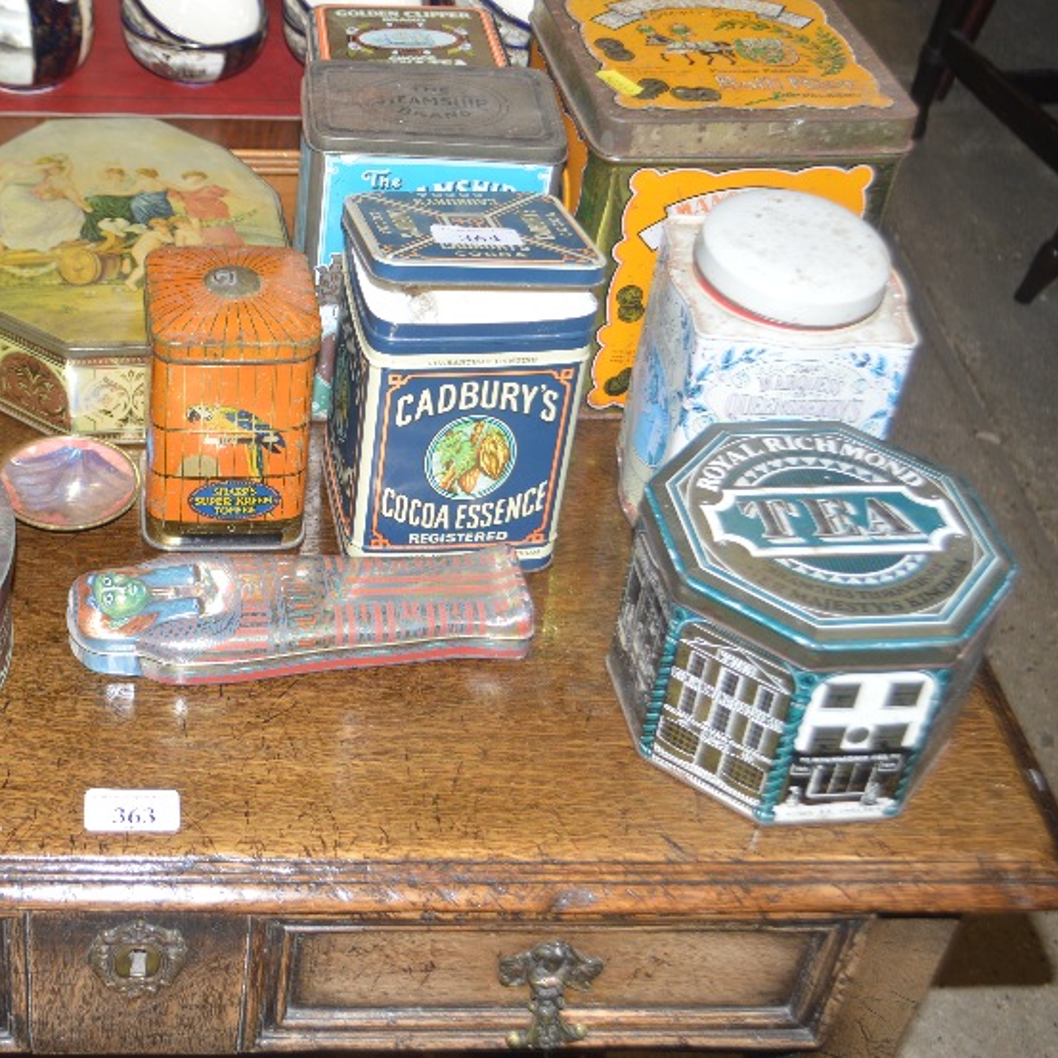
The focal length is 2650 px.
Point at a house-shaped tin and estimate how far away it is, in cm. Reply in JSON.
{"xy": [804, 618], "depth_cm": 97.7}
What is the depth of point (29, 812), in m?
1.040
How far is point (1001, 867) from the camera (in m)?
1.030
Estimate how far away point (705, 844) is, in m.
1.035
